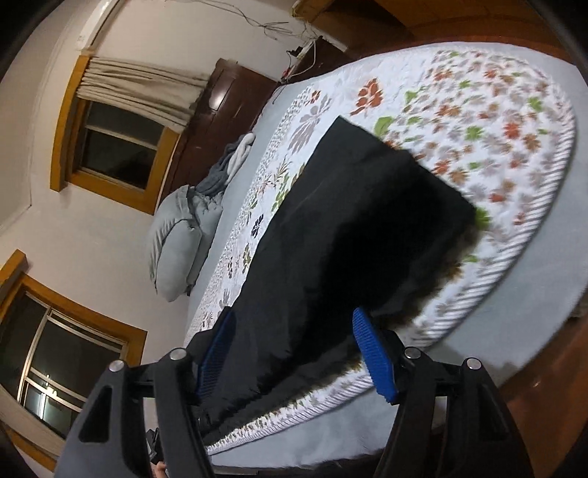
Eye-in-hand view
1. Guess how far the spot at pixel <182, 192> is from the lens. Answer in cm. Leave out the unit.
146.3
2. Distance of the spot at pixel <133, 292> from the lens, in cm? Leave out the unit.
190.9
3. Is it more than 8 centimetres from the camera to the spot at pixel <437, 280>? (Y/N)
Y
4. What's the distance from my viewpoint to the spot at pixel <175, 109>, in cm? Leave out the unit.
145.8
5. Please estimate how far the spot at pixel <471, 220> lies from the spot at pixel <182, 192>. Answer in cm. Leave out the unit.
168.7
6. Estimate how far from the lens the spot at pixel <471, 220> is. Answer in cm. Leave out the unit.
9.6
